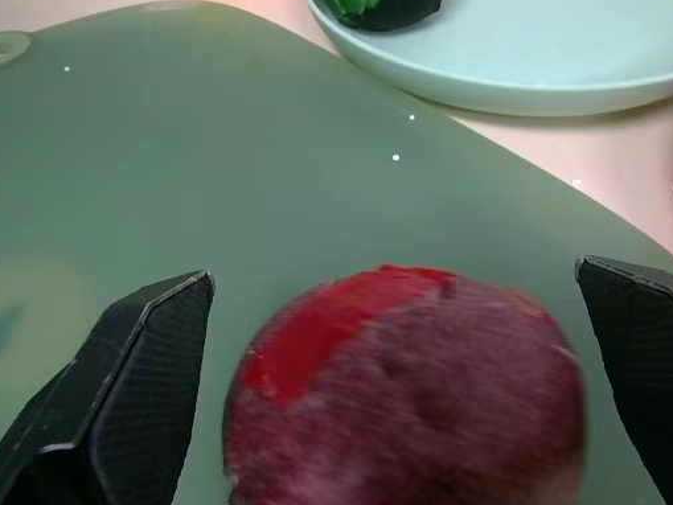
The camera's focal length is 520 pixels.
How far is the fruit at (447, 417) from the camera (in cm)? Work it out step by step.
Real size ≈ 5.7 cm
Endpoints: (224, 417), (585, 417)
Size in the image = 585 - 224 = 361 px
Depth = focal length × real size / size in the image = 520 × 5.7 / 361 = 8.2 cm
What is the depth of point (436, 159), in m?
0.182
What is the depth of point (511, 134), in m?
0.191
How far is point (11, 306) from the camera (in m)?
0.151
